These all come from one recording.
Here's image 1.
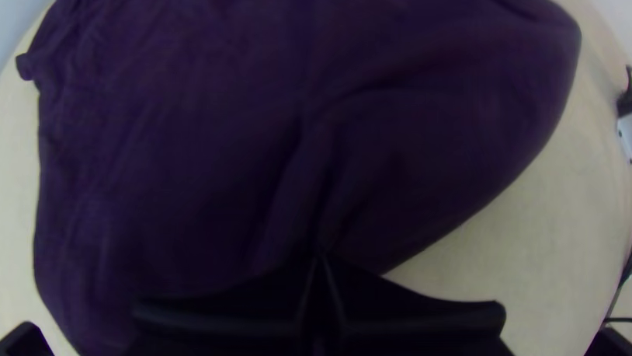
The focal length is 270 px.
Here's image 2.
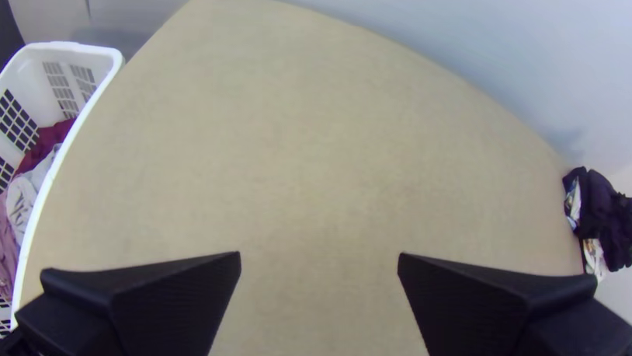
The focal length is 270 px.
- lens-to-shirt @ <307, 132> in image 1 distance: 0.122 m
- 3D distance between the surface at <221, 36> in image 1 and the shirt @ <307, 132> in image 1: 0.083 m
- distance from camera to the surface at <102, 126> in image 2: 0.253 m
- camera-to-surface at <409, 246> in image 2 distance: 0.295 m
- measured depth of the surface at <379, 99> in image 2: 0.381 m
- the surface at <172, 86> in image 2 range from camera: 0.300 m
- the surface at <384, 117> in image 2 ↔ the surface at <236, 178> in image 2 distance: 0.222 m
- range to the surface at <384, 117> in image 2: 0.368 m
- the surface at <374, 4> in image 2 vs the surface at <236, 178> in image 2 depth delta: 0.148 m
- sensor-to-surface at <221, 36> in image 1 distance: 0.136 m
